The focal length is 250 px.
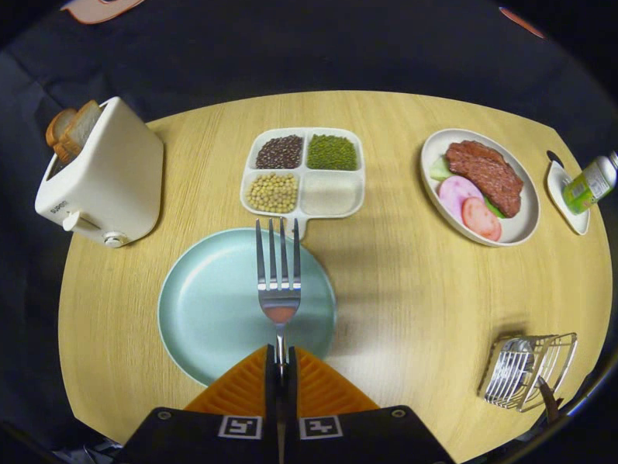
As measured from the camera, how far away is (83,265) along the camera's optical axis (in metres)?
0.329

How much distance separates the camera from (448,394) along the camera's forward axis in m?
0.211

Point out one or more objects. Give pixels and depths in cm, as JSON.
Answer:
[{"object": "fork", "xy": [281, 298], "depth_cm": 15.0}, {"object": "plate", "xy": [214, 306], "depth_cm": 27.6}]

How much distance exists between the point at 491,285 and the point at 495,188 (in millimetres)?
152

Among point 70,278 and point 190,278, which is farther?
point 70,278

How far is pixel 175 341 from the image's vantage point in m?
0.248

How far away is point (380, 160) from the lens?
1.156 feet

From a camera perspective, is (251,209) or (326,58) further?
(326,58)

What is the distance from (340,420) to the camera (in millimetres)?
60

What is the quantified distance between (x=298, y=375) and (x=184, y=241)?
11.52 inches

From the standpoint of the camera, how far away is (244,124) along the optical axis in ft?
1.387

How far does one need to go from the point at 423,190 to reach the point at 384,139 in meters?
0.119

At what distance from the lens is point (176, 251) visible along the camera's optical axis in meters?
0.323

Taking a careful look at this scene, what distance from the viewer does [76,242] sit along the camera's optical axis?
1.151 ft

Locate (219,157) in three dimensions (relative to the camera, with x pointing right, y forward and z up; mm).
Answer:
(-145, 390, 144)

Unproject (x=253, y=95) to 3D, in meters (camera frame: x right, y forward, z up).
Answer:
(-0.129, 0.541, 0.397)

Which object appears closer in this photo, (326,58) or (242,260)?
(242,260)

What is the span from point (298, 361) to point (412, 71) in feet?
2.010
